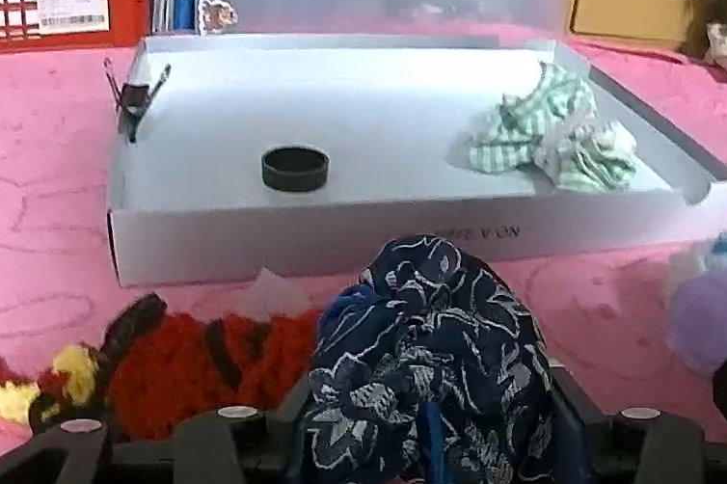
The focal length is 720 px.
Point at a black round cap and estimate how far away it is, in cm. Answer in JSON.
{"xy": [293, 168], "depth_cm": 36.1}
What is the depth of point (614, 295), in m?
0.309
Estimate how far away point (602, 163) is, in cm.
35.2
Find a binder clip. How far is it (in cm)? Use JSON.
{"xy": [133, 97], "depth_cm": 35.0}
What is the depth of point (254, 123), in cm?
40.4
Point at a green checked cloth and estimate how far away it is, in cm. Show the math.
Pixel: (551, 128)
Endpoints: (494, 112), (635, 143)
Apparent size = √((635 − 494)² + (143 − 112)²) = 144 px
Actual size ≈ 7.5 cm
Distance from the camera = focal length × actual size ÷ apparent size = 720 × 7.5 ÷ 144 = 37.5 cm
